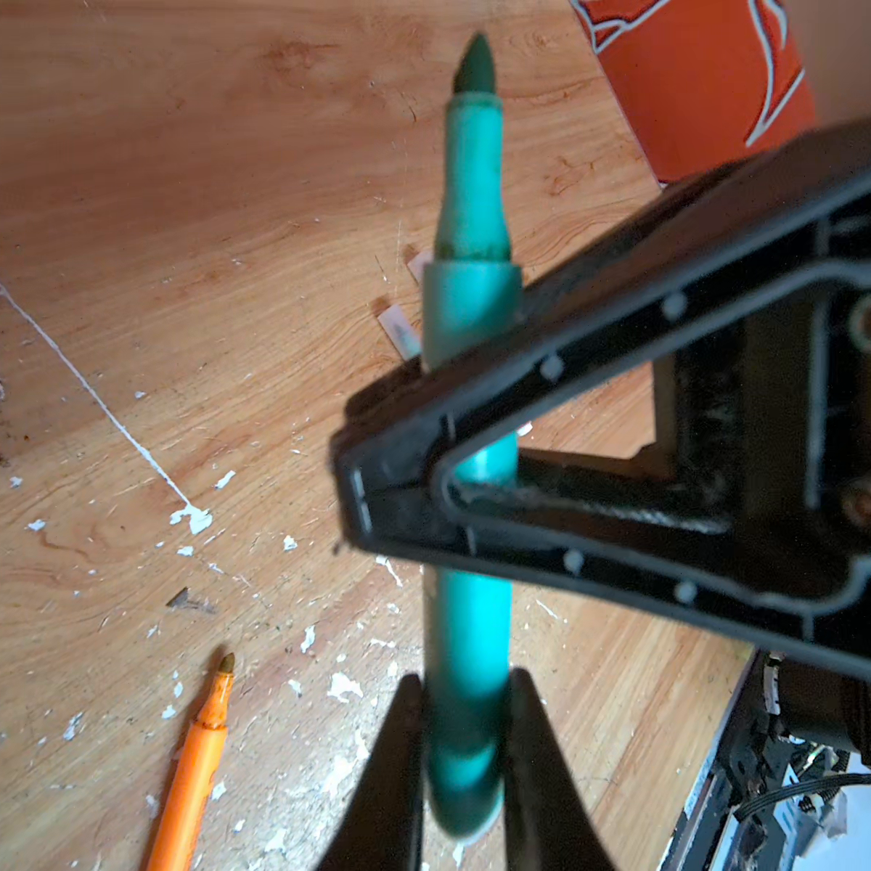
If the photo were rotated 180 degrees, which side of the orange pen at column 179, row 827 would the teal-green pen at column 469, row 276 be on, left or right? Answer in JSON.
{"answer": "left"}
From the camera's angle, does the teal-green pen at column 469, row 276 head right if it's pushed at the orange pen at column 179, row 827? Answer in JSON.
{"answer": "no"}
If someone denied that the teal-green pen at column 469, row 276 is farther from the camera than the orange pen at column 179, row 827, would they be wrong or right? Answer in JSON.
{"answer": "right"}
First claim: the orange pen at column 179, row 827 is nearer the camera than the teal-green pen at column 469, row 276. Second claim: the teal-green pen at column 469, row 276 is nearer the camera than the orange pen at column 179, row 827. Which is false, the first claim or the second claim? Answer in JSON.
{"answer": "the first claim"}
